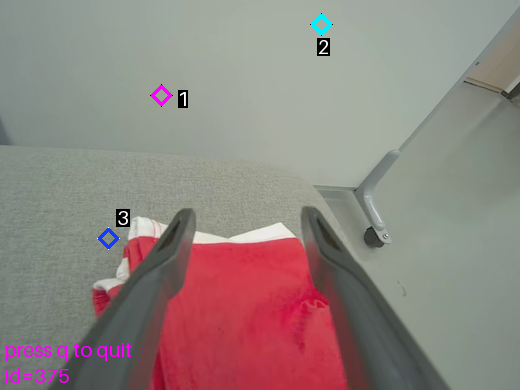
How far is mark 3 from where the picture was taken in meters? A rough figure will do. 0.20 meters
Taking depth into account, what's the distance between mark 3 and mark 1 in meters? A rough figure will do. 0.39 meters
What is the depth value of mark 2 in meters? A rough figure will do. 0.50 meters
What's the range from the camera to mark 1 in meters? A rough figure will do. 0.51 meters
